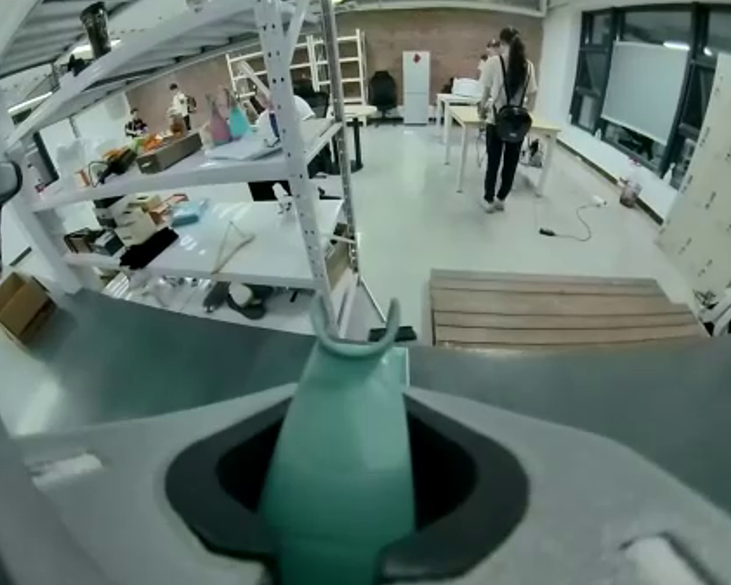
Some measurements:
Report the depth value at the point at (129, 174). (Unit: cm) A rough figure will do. Approximately 74 centimetres.
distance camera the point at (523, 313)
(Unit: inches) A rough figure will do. Approximately 52 inches.
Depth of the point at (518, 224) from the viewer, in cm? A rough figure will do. Approximately 213 centimetres.
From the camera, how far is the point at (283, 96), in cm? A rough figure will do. Approximately 47 centimetres.
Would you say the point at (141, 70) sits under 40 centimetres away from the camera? No.
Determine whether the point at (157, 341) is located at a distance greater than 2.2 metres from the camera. No.
